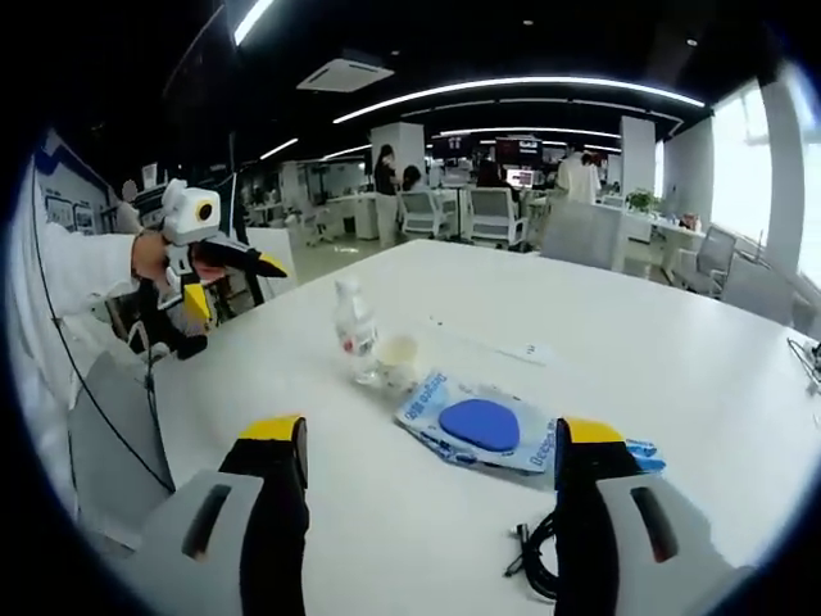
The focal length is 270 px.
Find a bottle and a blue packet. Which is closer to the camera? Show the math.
Bottle: at (353, 330), depth ≈ 37.6 cm
Blue packet: at (482, 425), depth ≈ 31.9 cm
Comparison: 31.9 < 37.6
Closer: blue packet
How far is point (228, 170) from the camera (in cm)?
58.8
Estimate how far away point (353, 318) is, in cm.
37.4
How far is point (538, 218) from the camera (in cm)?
281.5
